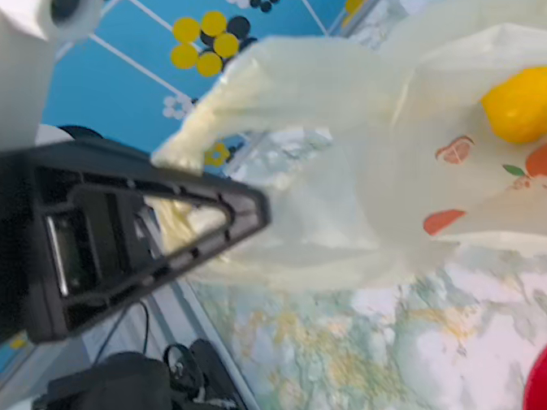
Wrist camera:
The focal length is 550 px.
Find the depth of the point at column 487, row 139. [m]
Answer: The depth is 0.448 m.
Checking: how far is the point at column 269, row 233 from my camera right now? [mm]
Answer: I'd estimate 251 mm.
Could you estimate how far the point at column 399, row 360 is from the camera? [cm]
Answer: About 46.2 cm from the camera.
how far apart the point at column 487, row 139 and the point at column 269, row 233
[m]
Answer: Estimated: 0.275 m.
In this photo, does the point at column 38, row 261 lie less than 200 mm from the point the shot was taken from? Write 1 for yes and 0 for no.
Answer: 0
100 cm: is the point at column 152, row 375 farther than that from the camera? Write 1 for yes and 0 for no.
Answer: 0
